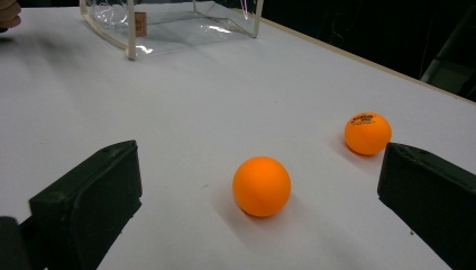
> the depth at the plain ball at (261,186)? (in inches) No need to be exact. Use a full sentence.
The plain ball at (261,186) has a depth from the camera of 6 in.
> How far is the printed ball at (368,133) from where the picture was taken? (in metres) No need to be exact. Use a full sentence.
Looking through the camera, the printed ball at (368,133) is about 0.21 m away.
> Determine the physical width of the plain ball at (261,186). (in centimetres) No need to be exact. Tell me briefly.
Edge to edge, the plain ball at (261,186) spans 4 cm.
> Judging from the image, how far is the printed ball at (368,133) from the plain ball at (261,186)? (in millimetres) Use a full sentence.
The direct distance between the printed ball at (368,133) and the plain ball at (261,186) works out to 122 mm.
